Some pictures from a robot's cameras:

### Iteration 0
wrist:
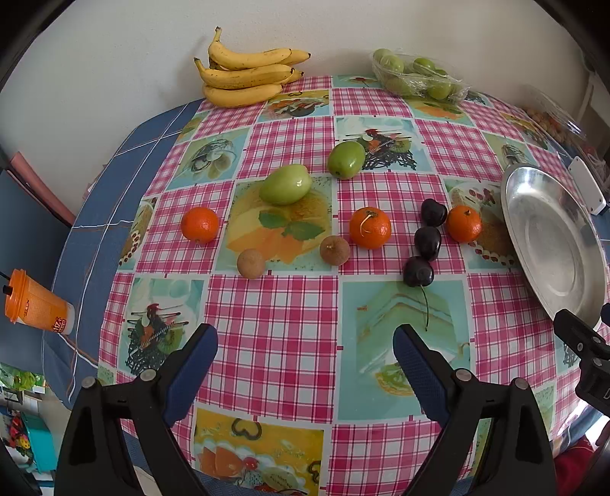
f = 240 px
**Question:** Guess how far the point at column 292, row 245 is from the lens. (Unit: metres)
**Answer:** Around 0.221 metres


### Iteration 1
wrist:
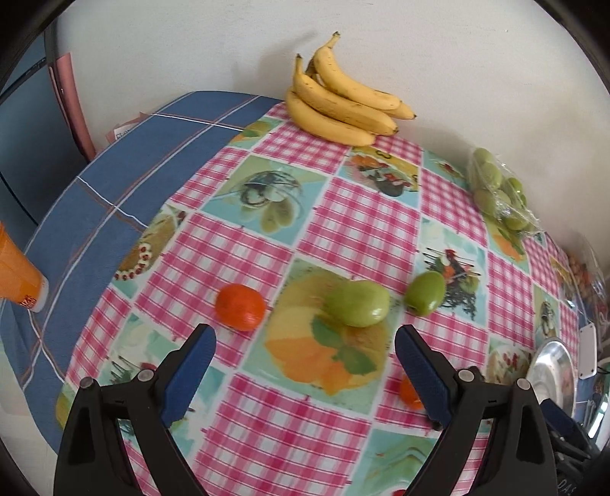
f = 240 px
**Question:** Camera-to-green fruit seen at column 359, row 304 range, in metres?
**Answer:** Around 0.177 metres

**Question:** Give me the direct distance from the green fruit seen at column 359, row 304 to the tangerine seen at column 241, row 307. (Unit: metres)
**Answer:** Around 0.090 metres


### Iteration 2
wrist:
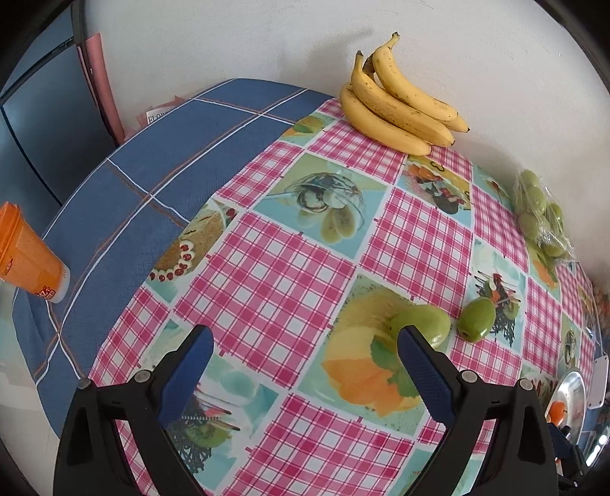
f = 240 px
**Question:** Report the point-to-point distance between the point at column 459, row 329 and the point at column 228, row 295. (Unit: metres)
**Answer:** Around 0.216 metres

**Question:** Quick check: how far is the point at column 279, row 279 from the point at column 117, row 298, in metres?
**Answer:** Around 0.171 metres

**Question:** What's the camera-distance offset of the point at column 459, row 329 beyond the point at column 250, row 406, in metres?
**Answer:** Around 0.025 metres

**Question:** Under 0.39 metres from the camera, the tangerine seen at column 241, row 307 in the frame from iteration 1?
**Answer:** Yes

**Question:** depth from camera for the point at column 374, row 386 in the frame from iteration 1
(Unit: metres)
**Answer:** Around 0.176 metres

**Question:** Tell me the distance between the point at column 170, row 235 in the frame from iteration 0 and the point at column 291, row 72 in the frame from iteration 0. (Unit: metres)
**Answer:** Around 0.338 metres

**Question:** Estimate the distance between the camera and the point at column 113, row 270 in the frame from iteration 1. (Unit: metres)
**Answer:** Around 0.197 metres

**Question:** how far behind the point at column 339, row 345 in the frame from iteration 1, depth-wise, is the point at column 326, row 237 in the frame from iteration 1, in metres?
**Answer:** Around 0.054 metres

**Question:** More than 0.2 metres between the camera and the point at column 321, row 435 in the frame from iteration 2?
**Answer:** No

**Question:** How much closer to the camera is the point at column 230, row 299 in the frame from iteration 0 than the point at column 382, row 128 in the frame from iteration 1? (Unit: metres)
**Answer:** 0.088 metres

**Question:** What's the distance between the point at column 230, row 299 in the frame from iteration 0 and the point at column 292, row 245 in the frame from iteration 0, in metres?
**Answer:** Around 0.077 metres

